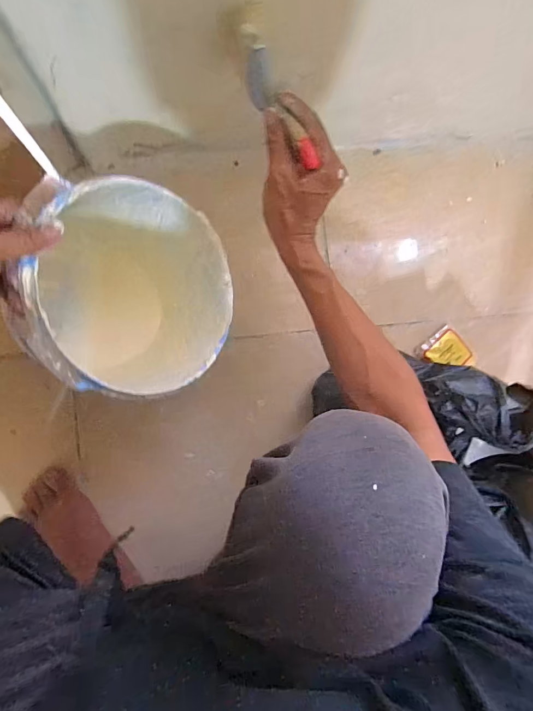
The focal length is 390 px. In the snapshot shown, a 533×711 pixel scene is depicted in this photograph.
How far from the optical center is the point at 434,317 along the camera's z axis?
64.5cm

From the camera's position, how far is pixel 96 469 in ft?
1.869

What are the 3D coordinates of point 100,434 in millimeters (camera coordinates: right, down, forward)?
(-245, 116, 579)

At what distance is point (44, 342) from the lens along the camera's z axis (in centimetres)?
32.7

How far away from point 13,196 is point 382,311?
0.562 metres

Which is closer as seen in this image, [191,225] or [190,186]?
[191,225]

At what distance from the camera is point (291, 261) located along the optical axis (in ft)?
1.348

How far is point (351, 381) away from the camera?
1.372 ft

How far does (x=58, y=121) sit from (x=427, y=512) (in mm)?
583

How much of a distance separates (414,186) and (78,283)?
0.552m

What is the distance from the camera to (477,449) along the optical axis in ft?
1.654

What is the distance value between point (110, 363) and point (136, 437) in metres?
0.122

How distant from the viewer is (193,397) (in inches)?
23.55

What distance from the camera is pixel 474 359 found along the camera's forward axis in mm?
639

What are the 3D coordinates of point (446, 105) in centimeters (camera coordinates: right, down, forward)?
(29.0, -40.2, 63.0)

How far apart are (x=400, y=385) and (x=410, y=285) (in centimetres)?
30.4

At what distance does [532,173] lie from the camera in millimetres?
675

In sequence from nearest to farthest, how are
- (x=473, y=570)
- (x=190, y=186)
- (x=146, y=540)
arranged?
(x=473, y=570), (x=146, y=540), (x=190, y=186)

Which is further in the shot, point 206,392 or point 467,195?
point 467,195

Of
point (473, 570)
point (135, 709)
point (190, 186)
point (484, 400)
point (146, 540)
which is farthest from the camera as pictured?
point (190, 186)

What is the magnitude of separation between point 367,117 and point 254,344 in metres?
0.398

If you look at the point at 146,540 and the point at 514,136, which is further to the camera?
the point at 514,136

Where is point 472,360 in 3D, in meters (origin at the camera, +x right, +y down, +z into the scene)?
(0.333, 0.008, 0.636)
